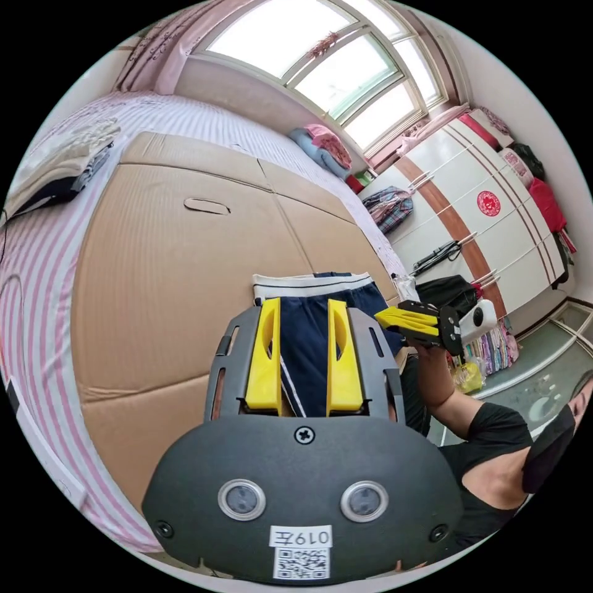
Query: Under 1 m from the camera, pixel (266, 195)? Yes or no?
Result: yes
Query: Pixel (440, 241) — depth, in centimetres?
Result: roughly 201.7 cm
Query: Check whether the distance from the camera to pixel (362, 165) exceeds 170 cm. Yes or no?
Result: yes
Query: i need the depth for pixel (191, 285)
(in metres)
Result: roughly 0.292 m
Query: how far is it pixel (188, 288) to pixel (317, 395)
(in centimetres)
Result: roughly 34.0 cm
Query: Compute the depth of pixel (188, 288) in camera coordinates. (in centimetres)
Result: roughly 28.4 cm
